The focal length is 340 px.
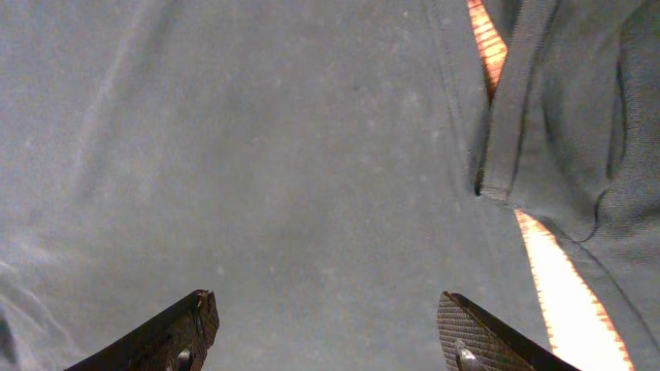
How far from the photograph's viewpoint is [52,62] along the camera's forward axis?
24.3 centimetres

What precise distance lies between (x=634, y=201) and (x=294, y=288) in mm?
209

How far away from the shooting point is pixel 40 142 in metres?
0.272

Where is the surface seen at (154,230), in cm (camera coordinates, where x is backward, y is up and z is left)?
(-26.9, -3.7, 14.0)

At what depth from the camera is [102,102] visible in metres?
0.242

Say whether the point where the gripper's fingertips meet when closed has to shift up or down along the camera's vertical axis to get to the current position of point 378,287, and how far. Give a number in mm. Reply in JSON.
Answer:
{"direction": "down", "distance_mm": 35}

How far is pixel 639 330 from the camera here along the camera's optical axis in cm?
19.0

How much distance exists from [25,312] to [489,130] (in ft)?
1.588

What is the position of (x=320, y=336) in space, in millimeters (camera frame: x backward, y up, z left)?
(-257, -117, 5)

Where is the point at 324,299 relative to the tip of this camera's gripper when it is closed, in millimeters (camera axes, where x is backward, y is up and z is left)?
(-150, -49, 2)

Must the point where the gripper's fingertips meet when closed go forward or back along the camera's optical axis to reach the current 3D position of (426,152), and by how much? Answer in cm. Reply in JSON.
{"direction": "forward", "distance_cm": 9.6}

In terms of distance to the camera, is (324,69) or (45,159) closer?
(324,69)

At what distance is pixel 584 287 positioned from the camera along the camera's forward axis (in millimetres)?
192

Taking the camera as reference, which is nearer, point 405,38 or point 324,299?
point 405,38

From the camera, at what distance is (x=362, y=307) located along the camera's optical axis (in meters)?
0.238

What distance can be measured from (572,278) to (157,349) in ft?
0.716

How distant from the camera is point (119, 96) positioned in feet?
0.775

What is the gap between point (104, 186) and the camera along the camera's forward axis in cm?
26.8

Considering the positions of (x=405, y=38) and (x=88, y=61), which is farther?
(x=88, y=61)

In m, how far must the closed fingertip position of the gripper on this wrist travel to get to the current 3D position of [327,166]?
0.125

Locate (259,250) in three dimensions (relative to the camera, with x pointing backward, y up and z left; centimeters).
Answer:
(-24.7, -4.9, 5.0)

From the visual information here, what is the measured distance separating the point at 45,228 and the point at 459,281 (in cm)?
35.7

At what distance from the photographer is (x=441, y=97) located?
18.0 cm

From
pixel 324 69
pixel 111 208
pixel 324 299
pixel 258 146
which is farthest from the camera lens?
pixel 111 208

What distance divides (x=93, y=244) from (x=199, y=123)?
17.0cm

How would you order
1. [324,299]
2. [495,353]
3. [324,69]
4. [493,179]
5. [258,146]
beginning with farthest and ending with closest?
[324,299], [258,146], [324,69], [493,179], [495,353]

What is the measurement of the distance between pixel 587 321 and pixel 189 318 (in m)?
0.228
